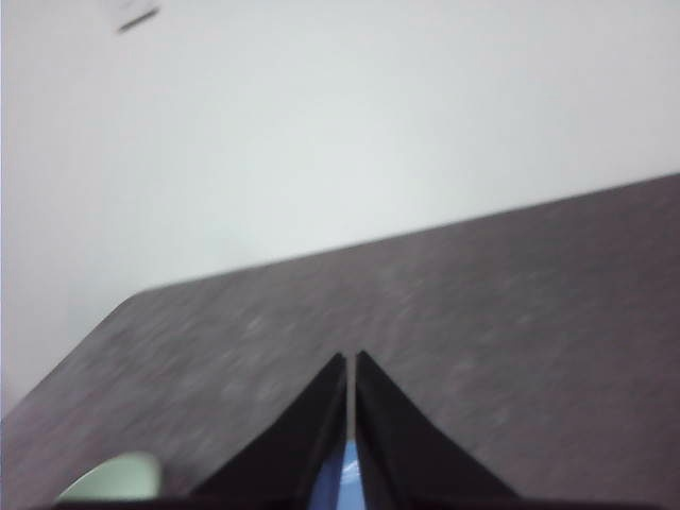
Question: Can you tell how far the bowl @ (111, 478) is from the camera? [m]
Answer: That's 0.534 m.

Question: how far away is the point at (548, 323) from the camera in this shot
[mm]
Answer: Approximately 518 mm.

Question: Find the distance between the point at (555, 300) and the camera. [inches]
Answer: It's roughly 21.5 in from the lens.

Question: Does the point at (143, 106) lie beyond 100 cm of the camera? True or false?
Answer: false

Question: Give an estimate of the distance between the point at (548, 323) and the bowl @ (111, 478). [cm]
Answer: Estimated: 51.1 cm.

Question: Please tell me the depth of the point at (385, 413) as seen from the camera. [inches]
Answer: About 3.5 in from the camera.

